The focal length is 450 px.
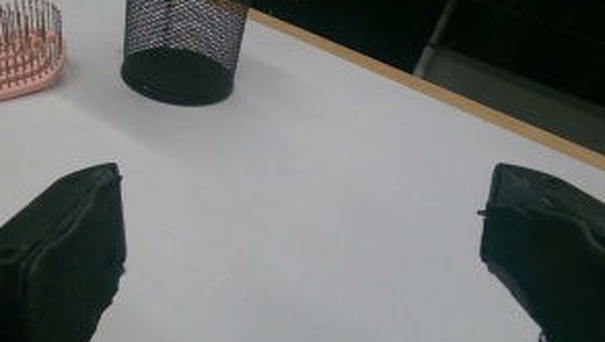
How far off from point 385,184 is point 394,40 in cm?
154.2

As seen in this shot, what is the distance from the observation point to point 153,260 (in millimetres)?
192

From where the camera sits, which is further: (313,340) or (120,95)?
(120,95)

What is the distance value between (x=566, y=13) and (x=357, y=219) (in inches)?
63.37

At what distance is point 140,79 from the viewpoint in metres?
0.293

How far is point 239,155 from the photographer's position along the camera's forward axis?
0.273m

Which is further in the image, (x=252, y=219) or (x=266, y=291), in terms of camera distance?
(x=252, y=219)

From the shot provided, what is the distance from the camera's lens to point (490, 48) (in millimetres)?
1642

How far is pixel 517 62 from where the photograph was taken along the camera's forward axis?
5.322ft

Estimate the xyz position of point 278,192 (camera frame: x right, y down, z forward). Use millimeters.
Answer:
(-14, 12, 255)

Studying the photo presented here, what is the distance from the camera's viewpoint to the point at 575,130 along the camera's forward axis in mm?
1602

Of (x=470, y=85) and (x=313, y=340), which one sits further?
(x=470, y=85)

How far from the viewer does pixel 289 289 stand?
7.97 inches

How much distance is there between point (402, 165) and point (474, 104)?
235 millimetres

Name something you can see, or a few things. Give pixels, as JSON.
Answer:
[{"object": "mesh cup", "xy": [186, 11]}]

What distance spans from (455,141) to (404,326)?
0.679 ft

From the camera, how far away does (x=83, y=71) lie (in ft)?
0.988

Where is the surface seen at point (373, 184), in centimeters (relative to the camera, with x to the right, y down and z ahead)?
(4.4, 0.8, 29.0)
